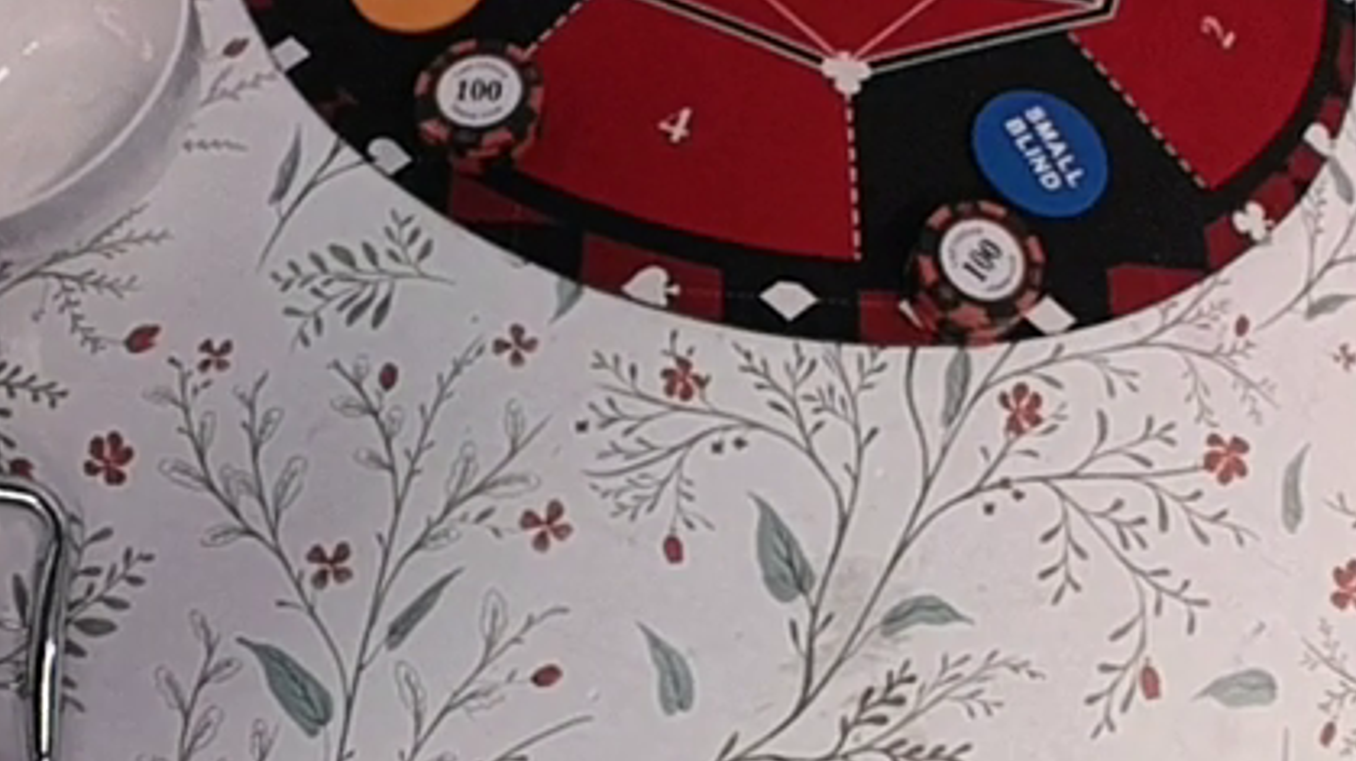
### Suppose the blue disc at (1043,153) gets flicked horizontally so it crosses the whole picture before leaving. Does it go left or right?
Left

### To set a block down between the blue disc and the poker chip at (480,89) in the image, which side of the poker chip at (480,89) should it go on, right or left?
Right

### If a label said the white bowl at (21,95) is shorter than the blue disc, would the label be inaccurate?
Yes

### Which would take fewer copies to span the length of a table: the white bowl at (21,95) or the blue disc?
The white bowl

